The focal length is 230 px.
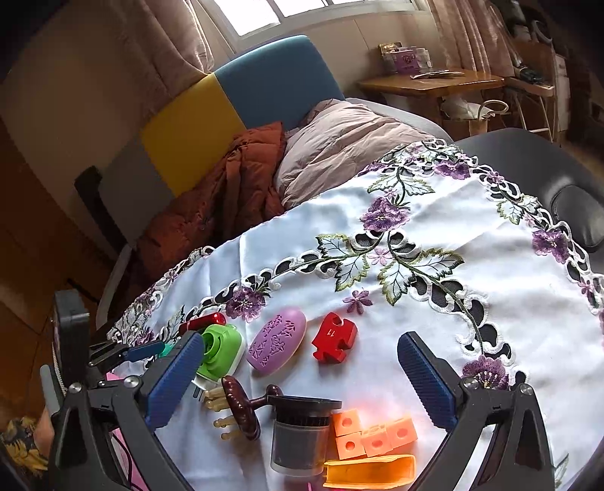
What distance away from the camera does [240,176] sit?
55.1 centimetres

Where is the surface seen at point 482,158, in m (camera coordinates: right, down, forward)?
(0.298, -0.174, 0.263)

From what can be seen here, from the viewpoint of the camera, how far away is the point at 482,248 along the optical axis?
19.3cm

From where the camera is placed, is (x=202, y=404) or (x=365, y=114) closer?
(x=202, y=404)

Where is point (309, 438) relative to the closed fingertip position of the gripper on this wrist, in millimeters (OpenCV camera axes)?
(5, 86, 1)

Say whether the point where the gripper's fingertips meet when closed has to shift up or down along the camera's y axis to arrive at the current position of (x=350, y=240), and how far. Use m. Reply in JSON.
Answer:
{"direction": "up", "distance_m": 0.066}

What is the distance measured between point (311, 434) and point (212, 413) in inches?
5.40

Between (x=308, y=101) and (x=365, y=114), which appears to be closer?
(x=365, y=114)

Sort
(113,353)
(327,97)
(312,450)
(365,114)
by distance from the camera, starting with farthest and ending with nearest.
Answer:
(327,97), (365,114), (113,353), (312,450)

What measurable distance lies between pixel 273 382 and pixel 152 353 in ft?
0.520

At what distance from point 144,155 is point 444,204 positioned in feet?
3.259

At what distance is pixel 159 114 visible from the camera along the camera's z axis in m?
0.639

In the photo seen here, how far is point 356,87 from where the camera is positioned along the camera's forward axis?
870 millimetres

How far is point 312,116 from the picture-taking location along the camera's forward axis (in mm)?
683

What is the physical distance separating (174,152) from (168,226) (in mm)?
305

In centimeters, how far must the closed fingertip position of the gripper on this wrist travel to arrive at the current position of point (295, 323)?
9.2

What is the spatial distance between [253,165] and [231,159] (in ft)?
0.241

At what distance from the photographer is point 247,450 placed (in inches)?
6.57

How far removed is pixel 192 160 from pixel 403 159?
2.391ft

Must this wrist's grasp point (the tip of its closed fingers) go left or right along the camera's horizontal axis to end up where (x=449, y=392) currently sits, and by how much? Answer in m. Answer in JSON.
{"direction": "right", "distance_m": 0.052}

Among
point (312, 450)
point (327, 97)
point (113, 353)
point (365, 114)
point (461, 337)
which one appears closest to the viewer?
point (312, 450)

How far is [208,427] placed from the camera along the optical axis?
0.195 m

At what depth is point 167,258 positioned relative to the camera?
56.4cm

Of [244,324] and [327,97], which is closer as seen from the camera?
[244,324]

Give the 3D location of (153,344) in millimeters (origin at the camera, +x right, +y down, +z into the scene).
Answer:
(-182, 99, 233)

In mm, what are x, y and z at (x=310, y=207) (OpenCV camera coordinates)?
(16, -89, 356)

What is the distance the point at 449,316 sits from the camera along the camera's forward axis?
175 millimetres
